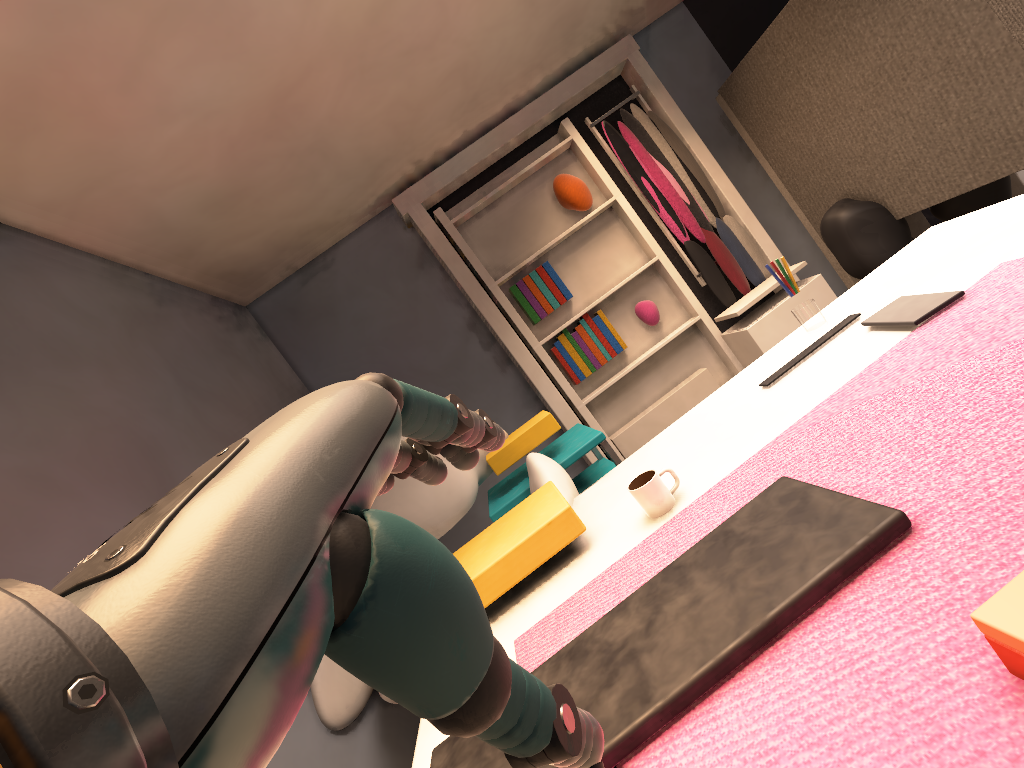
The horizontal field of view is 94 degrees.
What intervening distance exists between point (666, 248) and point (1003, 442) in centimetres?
302.2

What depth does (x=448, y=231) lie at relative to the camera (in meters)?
3.17

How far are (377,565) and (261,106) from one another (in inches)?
93.11

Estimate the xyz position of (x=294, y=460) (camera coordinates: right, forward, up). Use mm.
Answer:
(-43, 94, -15)

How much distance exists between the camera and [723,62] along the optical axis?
357.1cm

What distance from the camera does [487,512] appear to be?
3.43 meters

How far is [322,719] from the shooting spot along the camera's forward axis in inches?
56.76

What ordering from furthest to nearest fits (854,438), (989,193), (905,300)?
(989,193)
(905,300)
(854,438)

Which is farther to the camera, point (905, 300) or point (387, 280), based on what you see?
point (387, 280)

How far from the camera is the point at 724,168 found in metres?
3.57

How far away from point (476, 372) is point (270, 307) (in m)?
1.51

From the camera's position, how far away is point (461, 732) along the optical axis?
10.5cm

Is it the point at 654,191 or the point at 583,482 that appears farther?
the point at 654,191

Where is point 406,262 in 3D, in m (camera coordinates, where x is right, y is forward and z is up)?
(-0.752, 3.408, 0.866)

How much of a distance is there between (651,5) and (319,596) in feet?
14.05

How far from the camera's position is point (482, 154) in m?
3.19

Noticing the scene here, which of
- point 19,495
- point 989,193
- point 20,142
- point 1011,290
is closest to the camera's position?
point 1011,290

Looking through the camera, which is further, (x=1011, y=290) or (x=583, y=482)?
(x=583, y=482)

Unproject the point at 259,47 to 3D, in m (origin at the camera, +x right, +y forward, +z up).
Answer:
(-0.889, 1.683, 1.185)

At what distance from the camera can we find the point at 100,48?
1.37 metres

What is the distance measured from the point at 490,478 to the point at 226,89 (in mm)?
2594

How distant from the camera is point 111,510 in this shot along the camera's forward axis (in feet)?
4.18

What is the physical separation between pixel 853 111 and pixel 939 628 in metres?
3.10
